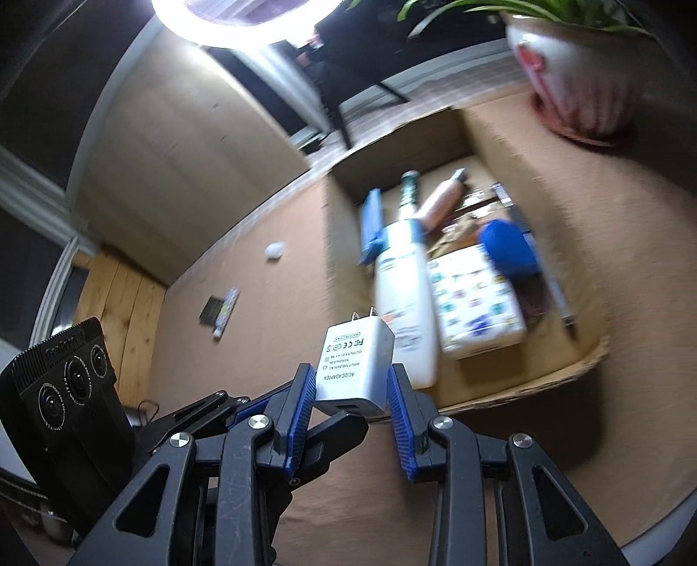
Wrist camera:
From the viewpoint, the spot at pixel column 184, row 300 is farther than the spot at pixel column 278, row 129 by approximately 17.6 centimetres.
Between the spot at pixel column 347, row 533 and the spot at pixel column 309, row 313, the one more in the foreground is the spot at pixel column 347, row 533.
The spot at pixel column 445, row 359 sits 19.0 centimetres from the camera.
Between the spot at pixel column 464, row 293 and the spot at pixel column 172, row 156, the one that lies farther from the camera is the spot at pixel column 172, row 156.
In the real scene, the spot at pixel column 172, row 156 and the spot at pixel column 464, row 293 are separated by 53.9 centimetres, point to point.
